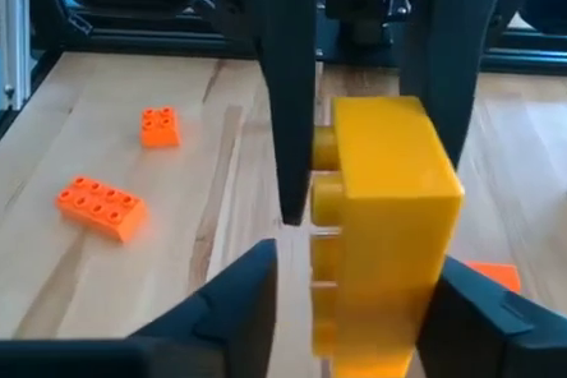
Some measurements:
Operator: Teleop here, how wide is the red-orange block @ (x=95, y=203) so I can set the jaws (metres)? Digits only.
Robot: 0.035
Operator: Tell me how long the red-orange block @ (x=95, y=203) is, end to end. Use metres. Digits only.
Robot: 0.069
